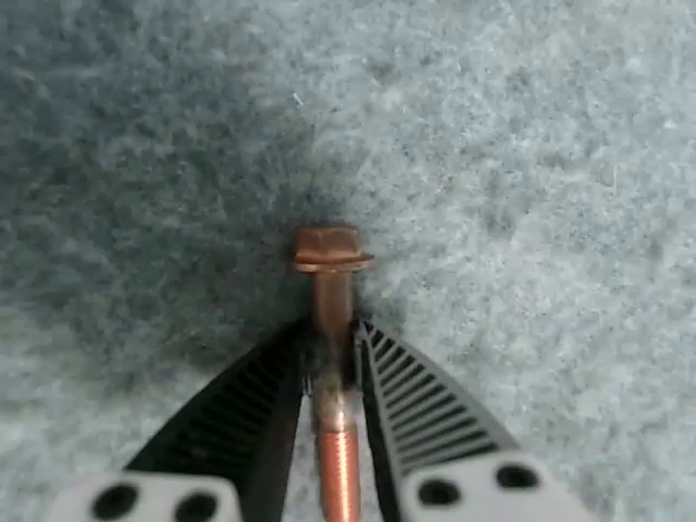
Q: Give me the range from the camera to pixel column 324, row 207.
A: 117 millimeters
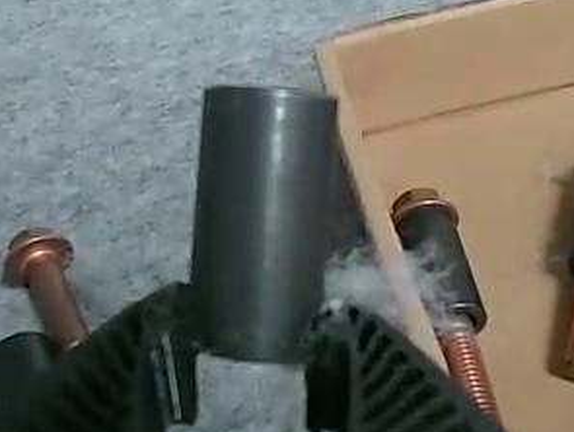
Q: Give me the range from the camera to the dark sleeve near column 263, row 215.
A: 126 millimeters
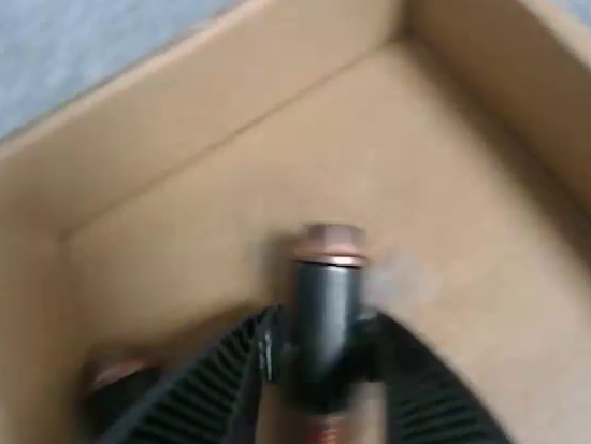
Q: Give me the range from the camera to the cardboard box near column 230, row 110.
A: 160 millimeters
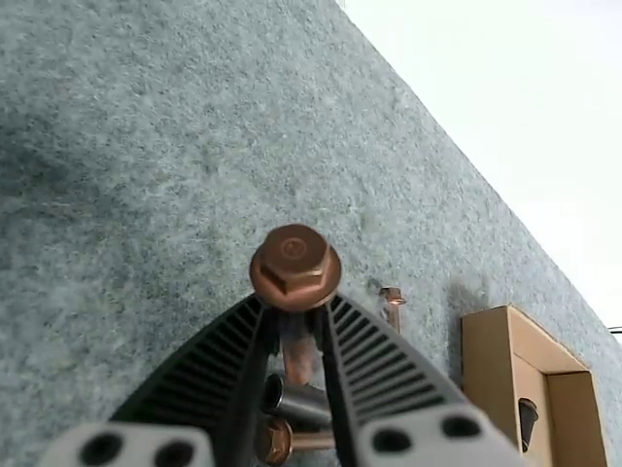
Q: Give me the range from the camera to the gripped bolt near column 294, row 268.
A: 105 millimeters
